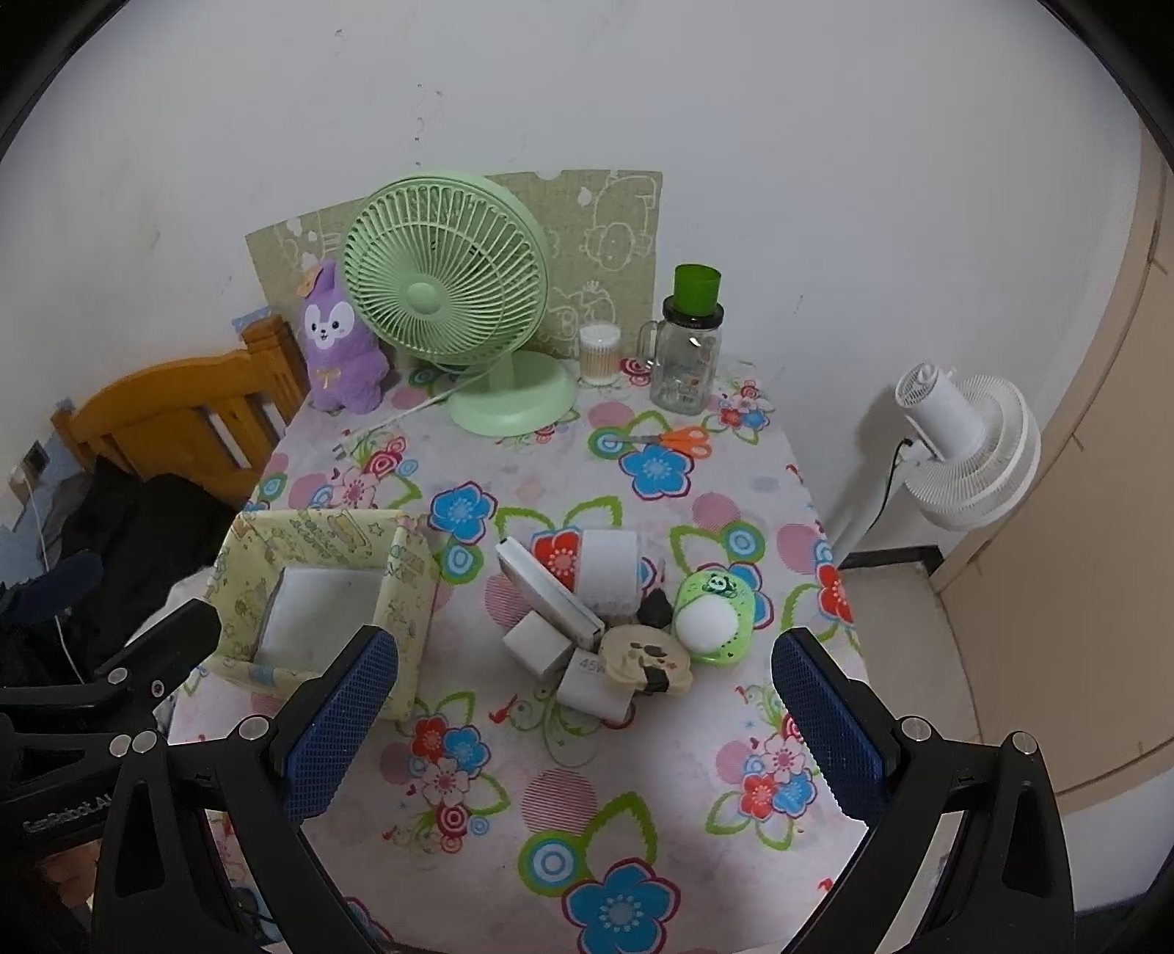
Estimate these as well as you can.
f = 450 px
Taking the camera as the origin, where is the white floor fan? Express it as x, y, z in metres along x forward, y left, z up. Answer: (0.543, -0.599, 0.049)
What is the 3D position of the green panda toy relative to the camera, given as x, y, z in metres with axes x forward, y left, z up? Answer: (0.369, -0.114, -0.087)
